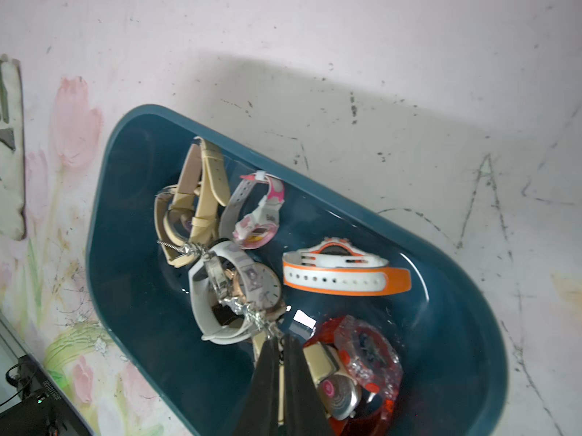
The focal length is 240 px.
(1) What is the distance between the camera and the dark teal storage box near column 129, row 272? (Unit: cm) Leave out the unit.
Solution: 21.1
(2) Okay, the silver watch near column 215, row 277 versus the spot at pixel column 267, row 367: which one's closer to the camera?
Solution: spot at pixel column 267, row 367
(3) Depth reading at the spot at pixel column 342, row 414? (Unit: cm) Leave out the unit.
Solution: 16.0
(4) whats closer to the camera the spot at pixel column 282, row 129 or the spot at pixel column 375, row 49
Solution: spot at pixel column 375, row 49
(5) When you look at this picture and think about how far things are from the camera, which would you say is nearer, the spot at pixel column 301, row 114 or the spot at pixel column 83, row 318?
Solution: spot at pixel column 301, row 114
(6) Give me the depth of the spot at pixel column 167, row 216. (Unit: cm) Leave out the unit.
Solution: 17.7
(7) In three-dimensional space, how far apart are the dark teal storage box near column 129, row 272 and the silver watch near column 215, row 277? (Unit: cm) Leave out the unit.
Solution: 10.3
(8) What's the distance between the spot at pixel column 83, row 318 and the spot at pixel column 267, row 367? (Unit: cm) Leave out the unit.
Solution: 37.5
